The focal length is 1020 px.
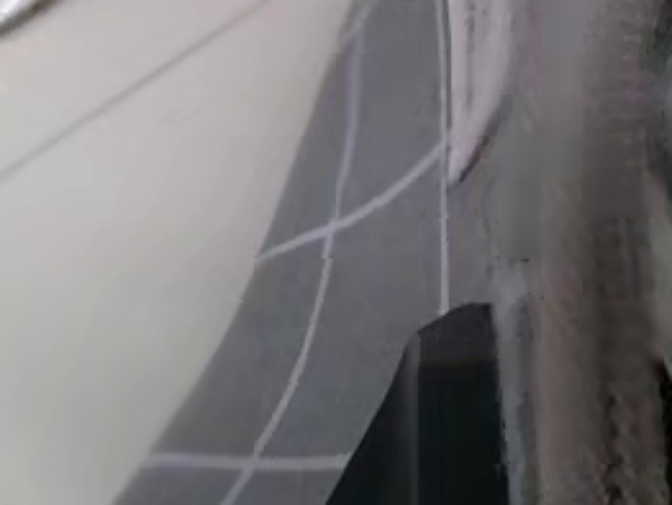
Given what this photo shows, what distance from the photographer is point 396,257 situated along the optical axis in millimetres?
119

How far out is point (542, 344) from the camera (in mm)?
66

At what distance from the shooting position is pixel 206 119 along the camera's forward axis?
23.8 cm

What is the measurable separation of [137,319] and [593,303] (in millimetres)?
132

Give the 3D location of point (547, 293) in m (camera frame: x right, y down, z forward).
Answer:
(0.014, 0.003, 0.066)

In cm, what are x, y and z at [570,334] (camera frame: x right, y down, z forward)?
(1.5, 0.5, 6.4)

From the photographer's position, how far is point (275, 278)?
0.518 feet

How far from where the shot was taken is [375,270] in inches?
4.82

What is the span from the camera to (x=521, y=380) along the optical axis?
6.6 cm

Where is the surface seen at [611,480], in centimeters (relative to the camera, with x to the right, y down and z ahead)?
(1.7, 1.4, 6.1)

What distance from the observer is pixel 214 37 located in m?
0.270

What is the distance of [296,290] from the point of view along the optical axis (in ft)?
0.473

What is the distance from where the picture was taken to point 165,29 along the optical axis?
284 millimetres
